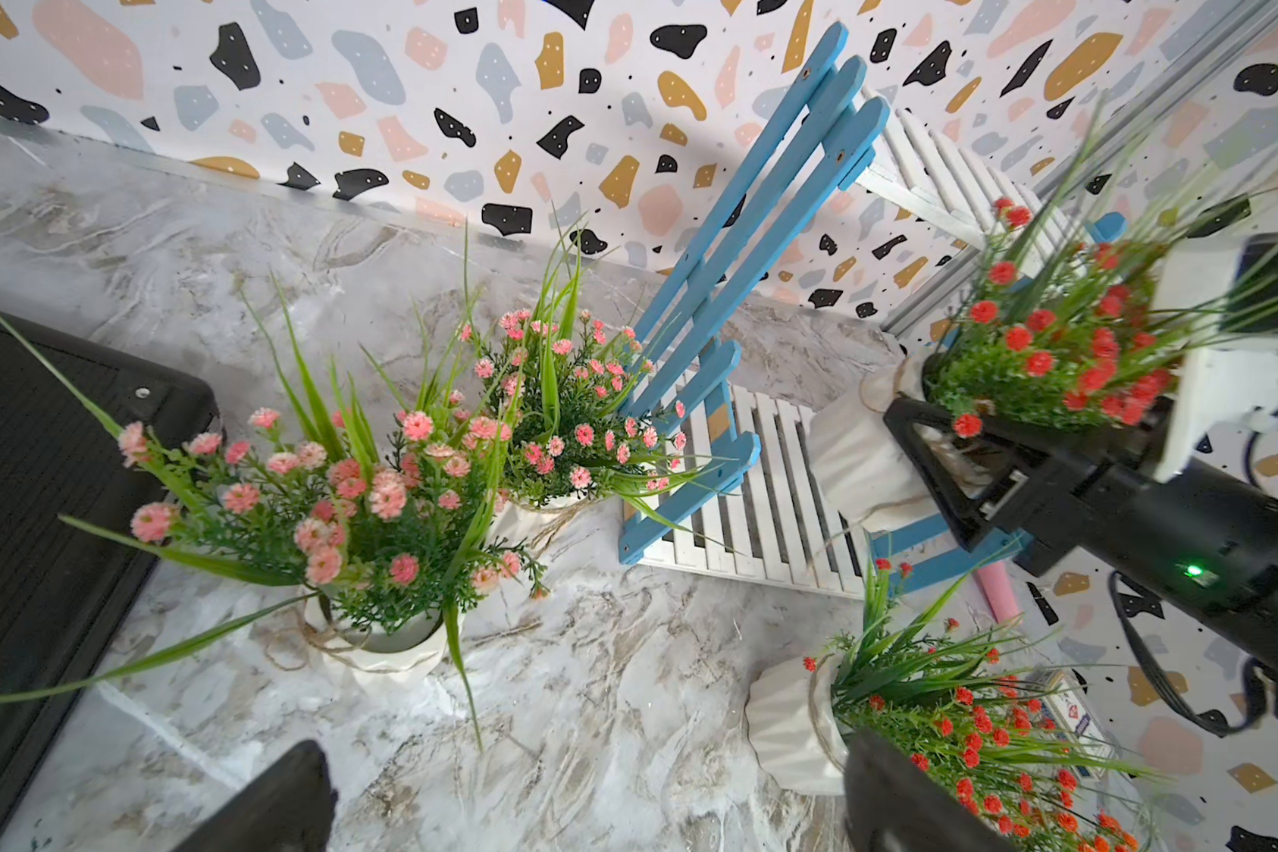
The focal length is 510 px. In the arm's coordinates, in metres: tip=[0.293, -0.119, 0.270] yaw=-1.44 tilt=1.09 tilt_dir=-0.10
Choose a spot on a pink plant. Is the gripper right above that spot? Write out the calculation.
Pink plant: pixel (154, 516)
Going straight down, the gripper lands at: (406, 801)
Offset right in the picture ≈ -0.104 m
Offset up in the picture ≈ 0.059 m
Picture right, in the arm's axes = (cos(yaw), sin(yaw)) = (cos(-1.44), sin(-1.44)) = (0.130, -0.991)
Picture up, in the arm's axes = (-sin(yaw), cos(yaw)) = (0.991, 0.130)
Move = offset right × picture right + offset up × picture up = -0.104 × (0.130, -0.991) + 0.059 × (0.991, 0.130) = (0.045, 0.111) m
Goal = tip + move = (0.293, -0.119) + (0.045, 0.111) = (0.338, -0.008) m
Length of the move = √(0.045² + 0.111²) = 0.120 m
Lined up (within 0.02 m)? 0.120 ≥ 0.02, so no
